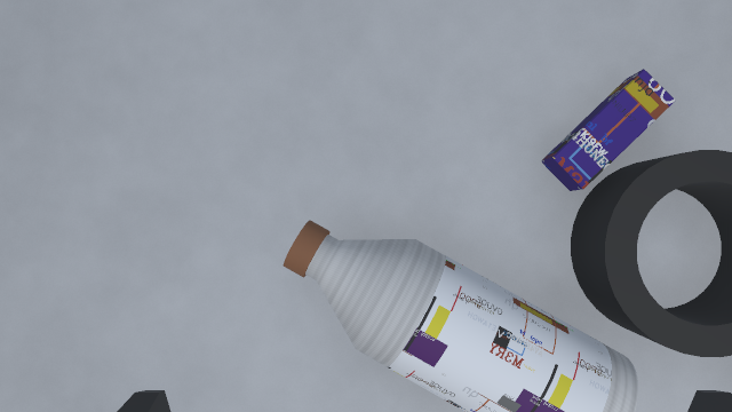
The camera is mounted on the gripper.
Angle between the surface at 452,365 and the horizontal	18 degrees
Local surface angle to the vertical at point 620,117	90 degrees
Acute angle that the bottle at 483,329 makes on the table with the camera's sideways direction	29 degrees
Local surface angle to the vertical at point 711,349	90 degrees
